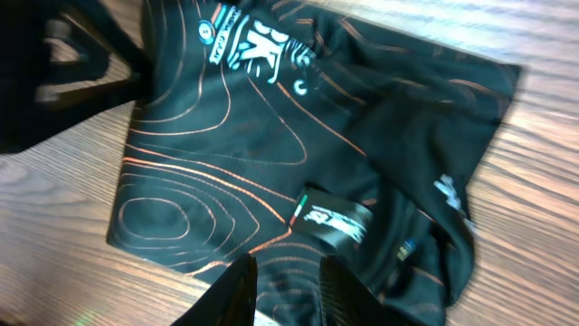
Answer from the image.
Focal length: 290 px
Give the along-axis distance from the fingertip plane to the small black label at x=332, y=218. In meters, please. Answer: 0.076 meters
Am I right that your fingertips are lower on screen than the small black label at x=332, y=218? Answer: yes
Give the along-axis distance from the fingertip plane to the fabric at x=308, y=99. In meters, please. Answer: 0.097 meters
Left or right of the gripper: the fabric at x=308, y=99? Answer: right
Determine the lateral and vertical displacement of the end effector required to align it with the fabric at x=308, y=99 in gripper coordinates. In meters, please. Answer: right 0.012 meters and up 0.034 meters
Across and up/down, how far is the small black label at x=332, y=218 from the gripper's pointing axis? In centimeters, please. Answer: right 2.7 centimeters and down 3.4 centimeters
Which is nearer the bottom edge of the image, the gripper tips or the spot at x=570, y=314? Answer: the spot at x=570, y=314
